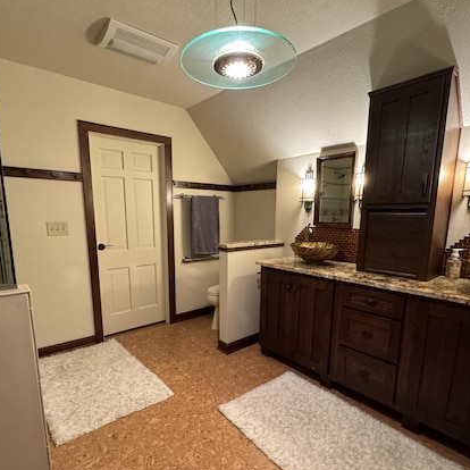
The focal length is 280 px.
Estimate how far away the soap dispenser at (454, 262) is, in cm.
188.2
